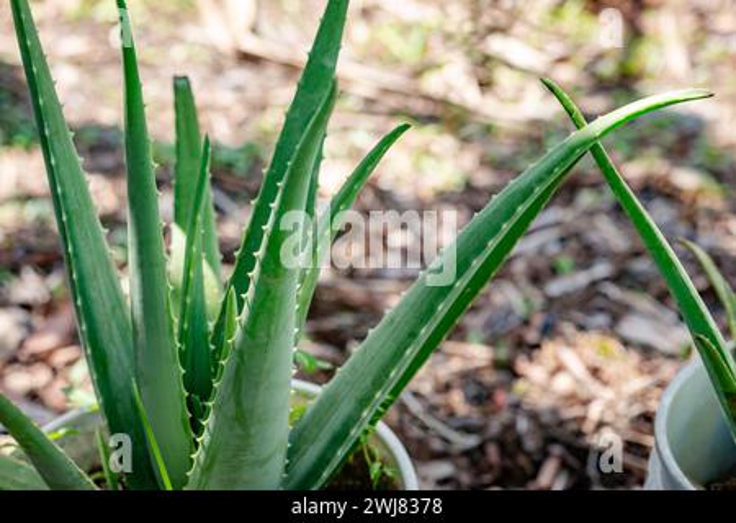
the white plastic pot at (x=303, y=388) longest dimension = 21.4 centimeters
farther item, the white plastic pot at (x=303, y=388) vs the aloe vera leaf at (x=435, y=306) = the white plastic pot
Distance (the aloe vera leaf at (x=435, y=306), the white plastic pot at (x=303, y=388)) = 16.6 centimeters
